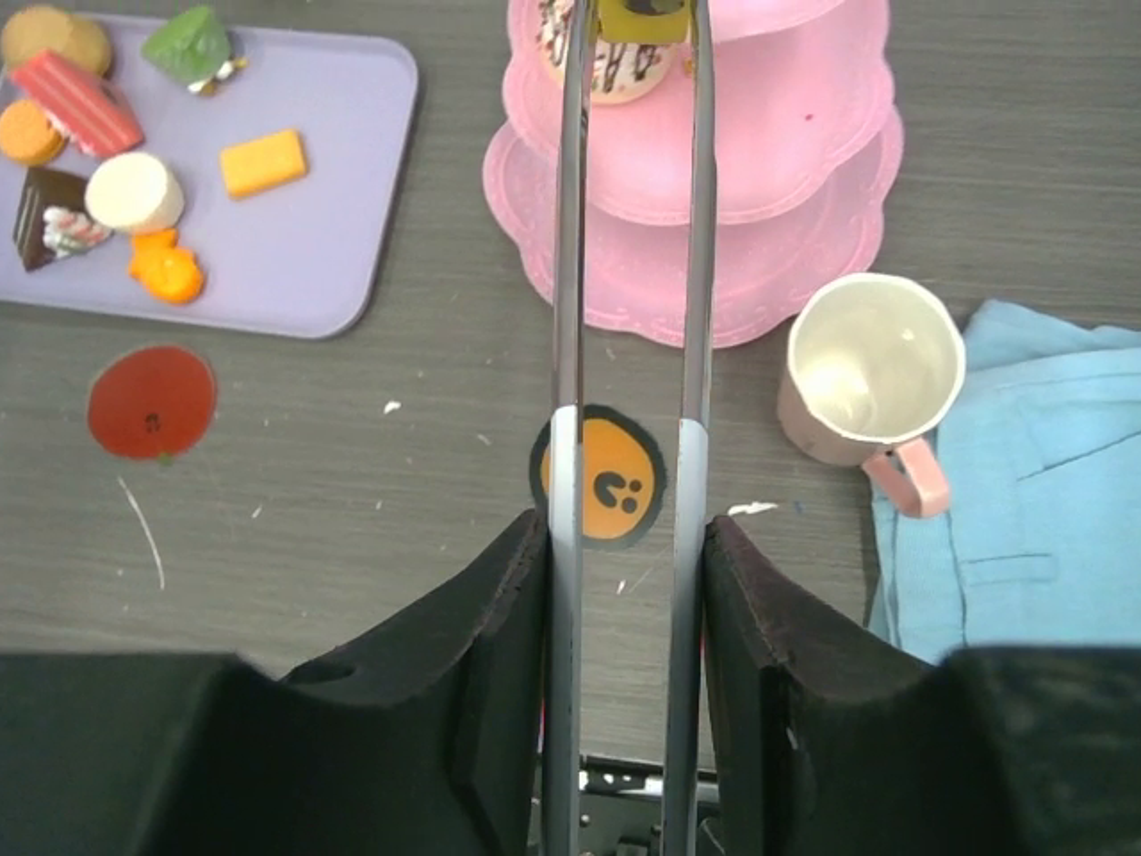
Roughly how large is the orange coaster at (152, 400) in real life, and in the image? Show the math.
Physical size: about 7.3 cm
Opposite edges: (151, 348), (151, 457)
Apparent size = 457 - 348 = 109 px
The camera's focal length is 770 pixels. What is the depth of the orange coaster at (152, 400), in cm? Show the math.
Distance = focal length * physical size / apparent size = 770 * 7.3 / 109 = 51.6 cm
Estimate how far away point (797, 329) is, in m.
0.365
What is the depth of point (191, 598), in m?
0.473
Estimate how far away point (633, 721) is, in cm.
44.1
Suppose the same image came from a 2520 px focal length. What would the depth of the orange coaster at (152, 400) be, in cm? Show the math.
Distance = focal length * physical size / apparent size = 2520 * 7.3 / 109 = 168.8 cm
